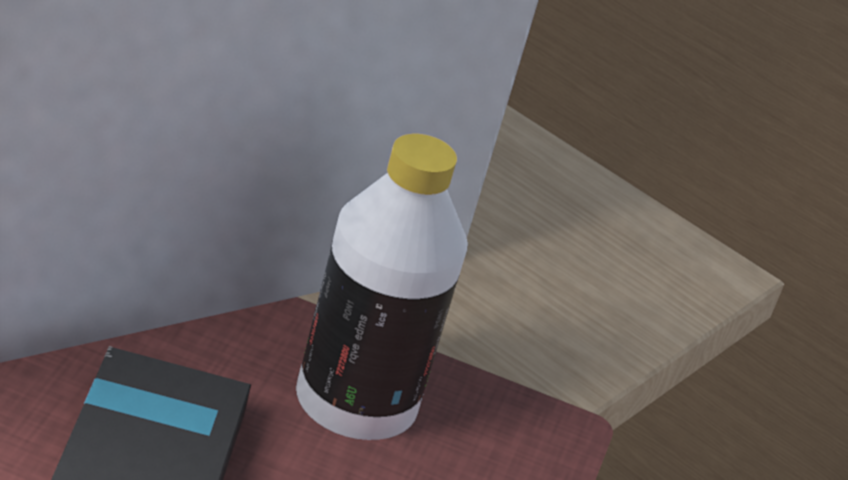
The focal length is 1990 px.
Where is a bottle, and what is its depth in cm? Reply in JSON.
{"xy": [385, 296], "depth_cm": 91.8}
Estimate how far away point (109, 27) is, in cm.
86.5
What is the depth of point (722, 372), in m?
2.292
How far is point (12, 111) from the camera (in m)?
0.864
